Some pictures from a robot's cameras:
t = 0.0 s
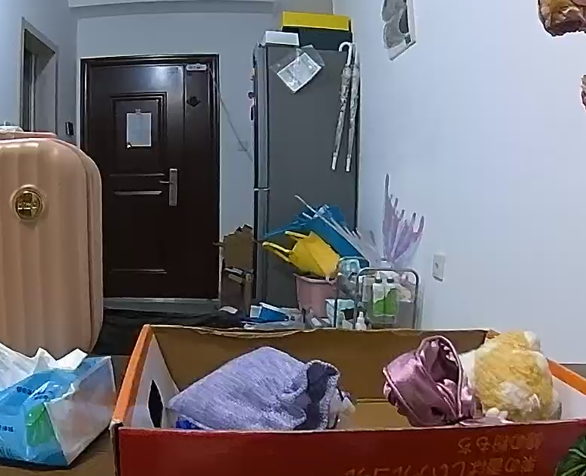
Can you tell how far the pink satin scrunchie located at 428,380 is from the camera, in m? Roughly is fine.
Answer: 0.3
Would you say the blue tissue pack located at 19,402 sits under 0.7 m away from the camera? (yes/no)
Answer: yes
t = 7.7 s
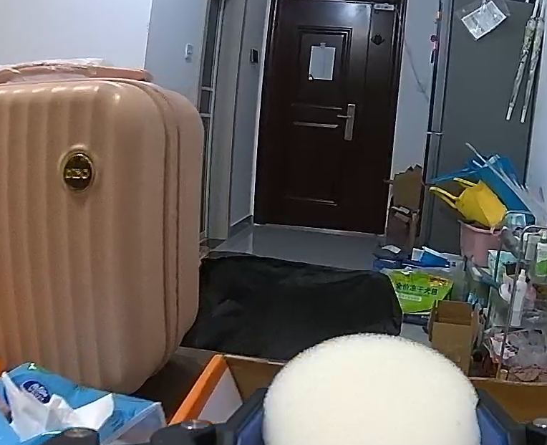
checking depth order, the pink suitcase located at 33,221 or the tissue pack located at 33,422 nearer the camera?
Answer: tissue pack
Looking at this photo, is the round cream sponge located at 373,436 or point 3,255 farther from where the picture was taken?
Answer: point 3,255
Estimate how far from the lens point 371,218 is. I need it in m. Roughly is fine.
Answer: 4.7
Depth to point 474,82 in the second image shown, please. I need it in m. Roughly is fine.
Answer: 2.7
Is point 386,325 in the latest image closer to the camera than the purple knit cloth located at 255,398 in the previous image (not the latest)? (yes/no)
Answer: no
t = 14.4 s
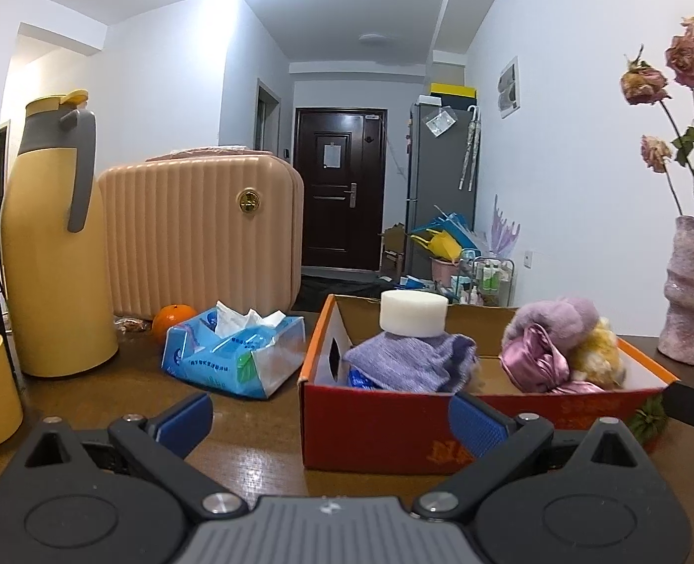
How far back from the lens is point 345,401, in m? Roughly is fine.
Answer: 0.2
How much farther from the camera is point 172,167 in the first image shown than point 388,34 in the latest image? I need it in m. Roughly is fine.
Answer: 1.6
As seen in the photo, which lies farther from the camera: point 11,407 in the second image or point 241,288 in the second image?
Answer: point 241,288 in the second image
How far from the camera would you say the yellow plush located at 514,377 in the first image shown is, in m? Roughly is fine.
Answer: 0.4
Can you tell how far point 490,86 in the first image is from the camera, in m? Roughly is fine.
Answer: 1.6
